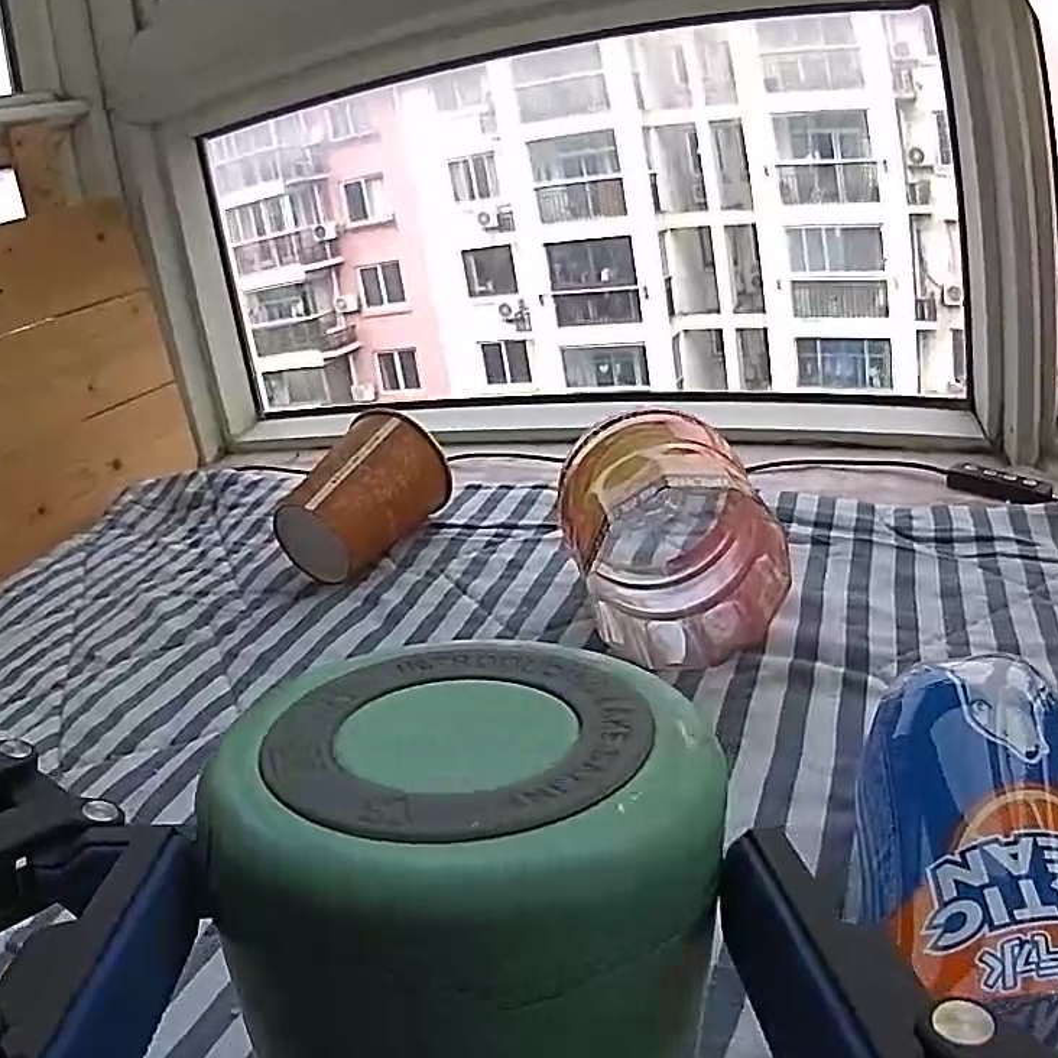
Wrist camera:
Side to side, the width of the brown paper cup at <366, 492> is about six centimetres.
The actual length of the brown paper cup at <366, 492> is close to ten centimetres.
